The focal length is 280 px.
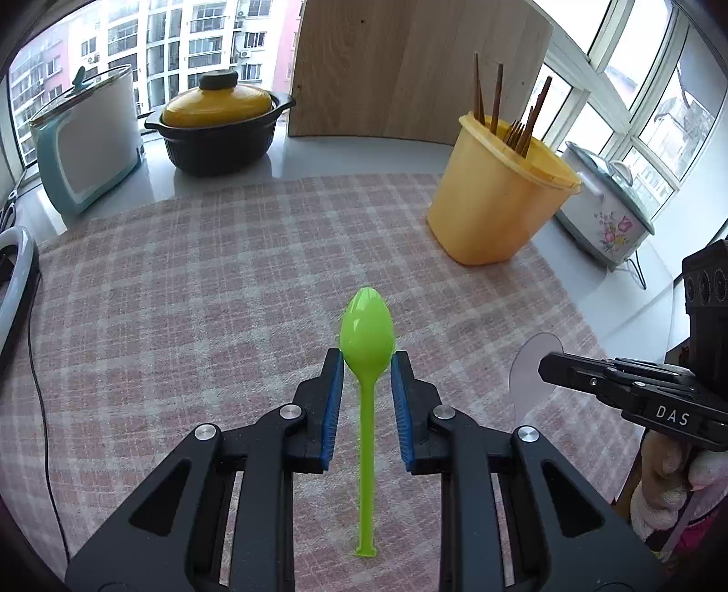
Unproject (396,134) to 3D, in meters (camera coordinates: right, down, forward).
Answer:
(0.057, -0.284, 0.462)

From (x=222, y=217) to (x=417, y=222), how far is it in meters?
0.220

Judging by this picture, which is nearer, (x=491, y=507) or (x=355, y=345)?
(x=491, y=507)

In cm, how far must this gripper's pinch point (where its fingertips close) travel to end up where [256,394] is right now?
9.6

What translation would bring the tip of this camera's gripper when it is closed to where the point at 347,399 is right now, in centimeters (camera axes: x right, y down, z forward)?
(-1.2, 4.5, 6.0)

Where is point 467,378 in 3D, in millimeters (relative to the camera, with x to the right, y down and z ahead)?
(88, 78, 222)

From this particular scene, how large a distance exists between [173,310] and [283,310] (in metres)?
0.095

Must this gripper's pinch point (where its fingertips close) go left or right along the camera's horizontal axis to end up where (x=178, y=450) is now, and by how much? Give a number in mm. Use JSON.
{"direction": "left", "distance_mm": 51}

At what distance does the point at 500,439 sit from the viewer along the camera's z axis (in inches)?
2.68

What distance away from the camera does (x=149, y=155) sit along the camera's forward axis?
297 mm

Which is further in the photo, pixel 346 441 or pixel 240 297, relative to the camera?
pixel 240 297

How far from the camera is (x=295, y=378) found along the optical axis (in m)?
0.190

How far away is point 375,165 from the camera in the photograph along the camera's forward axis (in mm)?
385

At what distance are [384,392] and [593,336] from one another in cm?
31.3

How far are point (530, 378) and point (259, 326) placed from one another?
199 millimetres

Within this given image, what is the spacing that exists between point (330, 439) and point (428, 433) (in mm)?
29

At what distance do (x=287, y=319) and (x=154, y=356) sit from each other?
0.115 meters

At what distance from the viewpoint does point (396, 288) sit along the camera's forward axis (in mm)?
259

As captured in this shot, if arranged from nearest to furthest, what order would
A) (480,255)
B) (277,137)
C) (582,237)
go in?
(480,255) → (277,137) → (582,237)

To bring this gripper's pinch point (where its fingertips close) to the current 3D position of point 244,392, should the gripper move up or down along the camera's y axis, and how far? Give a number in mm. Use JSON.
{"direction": "down", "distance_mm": 38}

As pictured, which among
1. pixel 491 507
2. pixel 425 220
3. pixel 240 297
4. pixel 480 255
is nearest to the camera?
pixel 491 507

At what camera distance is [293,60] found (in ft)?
0.967

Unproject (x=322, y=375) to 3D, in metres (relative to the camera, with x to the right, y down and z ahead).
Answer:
(-0.016, 0.032, 0.099)

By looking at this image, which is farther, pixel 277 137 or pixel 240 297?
pixel 277 137

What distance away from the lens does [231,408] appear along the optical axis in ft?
0.539

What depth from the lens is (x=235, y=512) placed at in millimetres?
121

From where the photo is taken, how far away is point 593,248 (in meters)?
0.404
